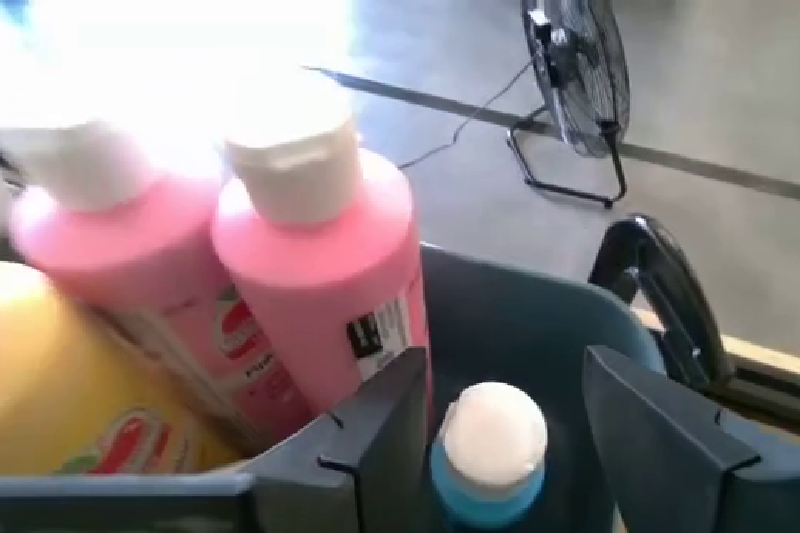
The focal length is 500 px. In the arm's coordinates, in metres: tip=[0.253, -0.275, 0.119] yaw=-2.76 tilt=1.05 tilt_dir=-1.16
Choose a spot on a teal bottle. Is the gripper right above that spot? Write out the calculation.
Teal bottle: pixel (488, 453)
Going straight down, the gripper lands at: (512, 405)
Error right in the picture ~ -0.007 m
Error up in the picture ~ -0.011 m
Picture right, in the arm's axes = (cos(yaw), sin(yaw)) = (cos(-2.76), sin(-2.76)) = (-0.928, -0.372)
Picture up, in the arm's axes = (-sin(yaw), cos(yaw)) = (0.372, -0.928)
Move = error right * picture right + error up * picture up = -0.007 * (-0.928, -0.372) + (-0.011) * (0.372, -0.928) = (0.002, 0.013) m
Goal = tip + move = (0.253, -0.275) + (0.002, 0.013) = (0.255, -0.262) m
Distance to move = sqrt(0.002**2 + 0.013**2) = 0.013 m
Lined up (within 0.02 m)? 0.013 < 0.02, so yes
